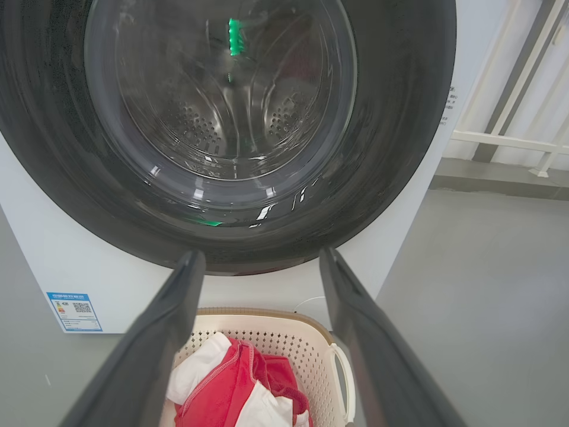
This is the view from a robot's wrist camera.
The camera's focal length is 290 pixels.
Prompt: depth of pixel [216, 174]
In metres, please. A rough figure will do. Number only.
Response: 0.41

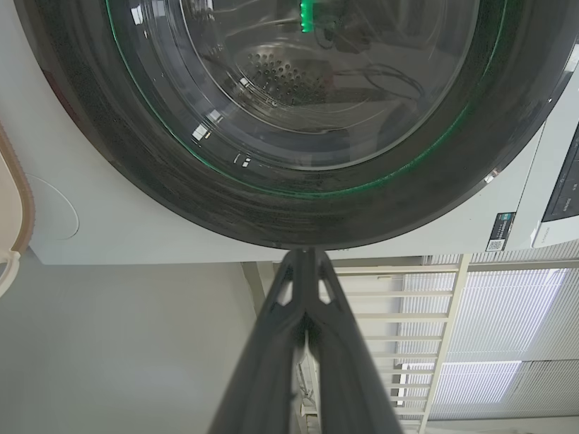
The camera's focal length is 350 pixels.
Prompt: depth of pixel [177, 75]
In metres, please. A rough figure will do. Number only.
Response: 0.37

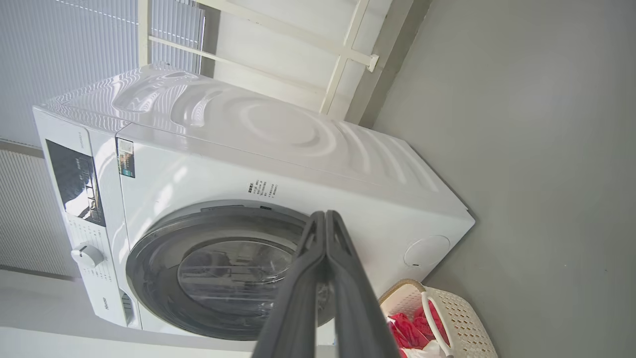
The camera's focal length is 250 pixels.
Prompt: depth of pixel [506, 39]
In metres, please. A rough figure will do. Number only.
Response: 0.55

